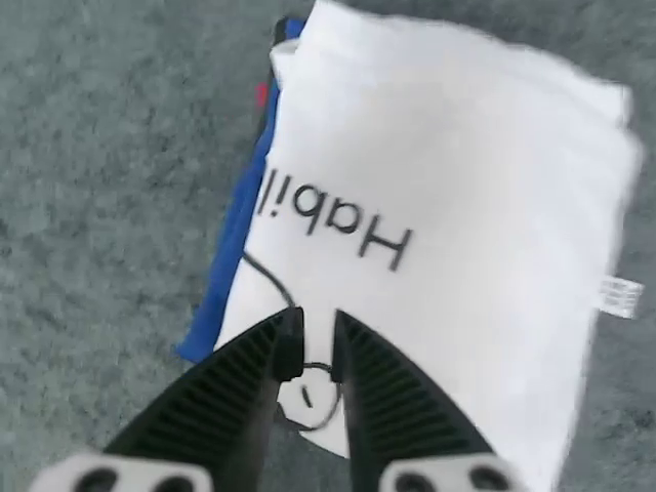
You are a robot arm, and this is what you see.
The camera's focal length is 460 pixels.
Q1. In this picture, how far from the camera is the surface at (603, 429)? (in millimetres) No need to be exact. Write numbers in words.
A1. Two hundred eighty-one millimetres

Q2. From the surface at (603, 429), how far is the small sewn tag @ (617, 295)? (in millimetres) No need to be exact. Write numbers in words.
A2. Eighty-two millimetres

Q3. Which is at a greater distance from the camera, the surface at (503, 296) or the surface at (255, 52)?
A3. The surface at (255, 52)

